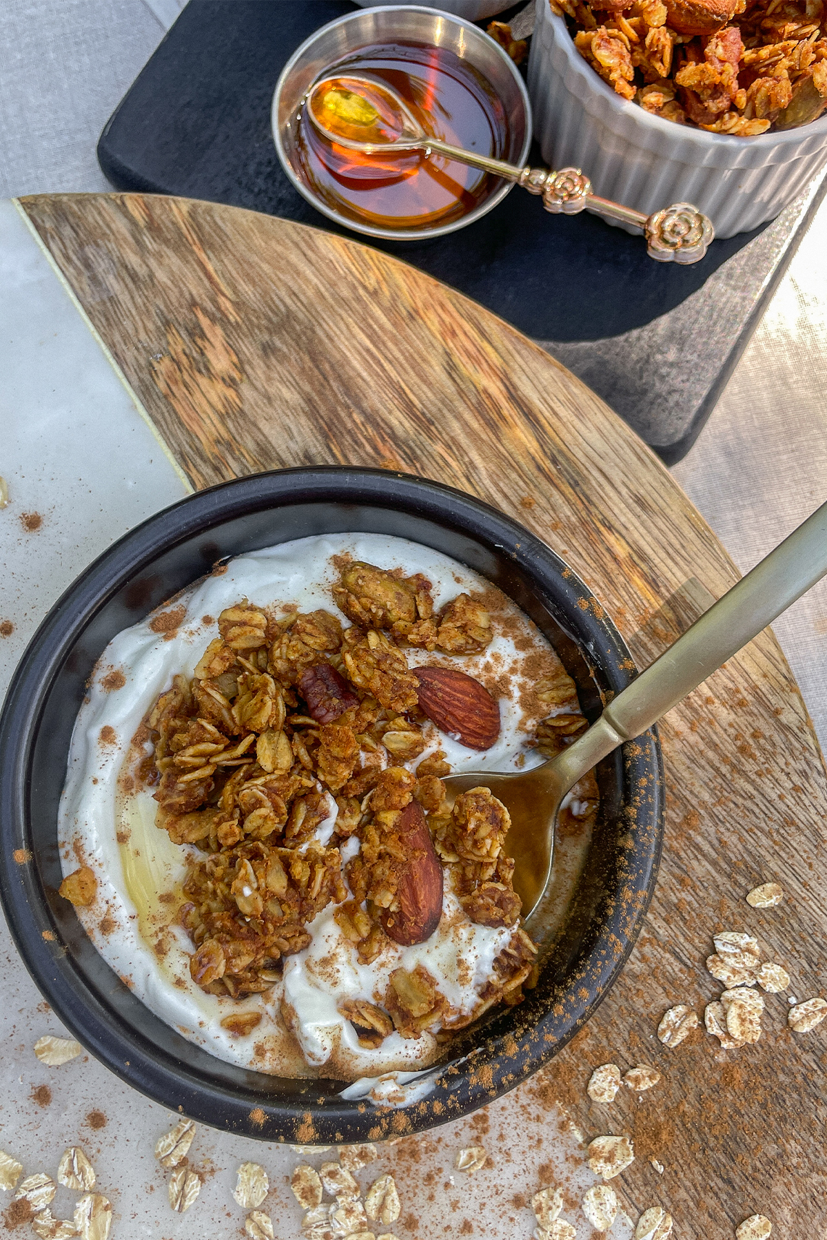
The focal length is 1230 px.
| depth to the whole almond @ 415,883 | 20 centimeters |
